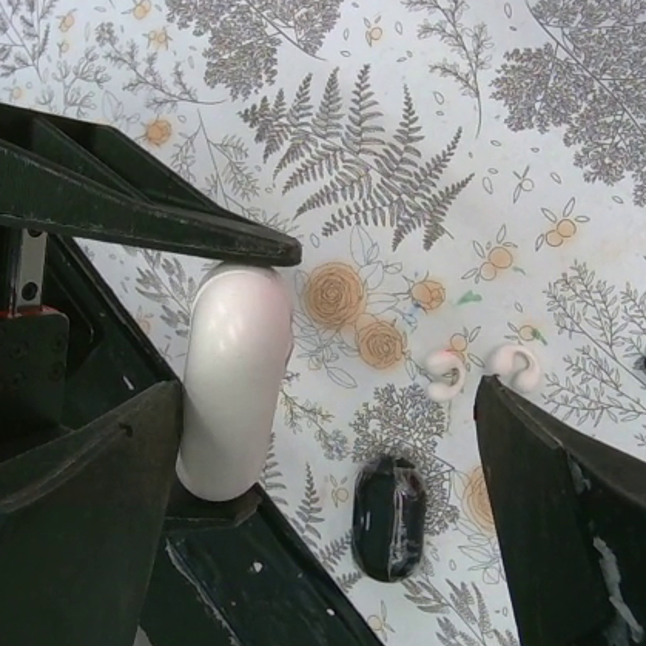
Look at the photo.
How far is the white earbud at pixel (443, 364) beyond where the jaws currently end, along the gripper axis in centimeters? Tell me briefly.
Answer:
10.8 centimetres in the pointing direction.
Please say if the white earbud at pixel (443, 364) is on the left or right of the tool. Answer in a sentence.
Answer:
For the white earbud at pixel (443, 364), it's right.
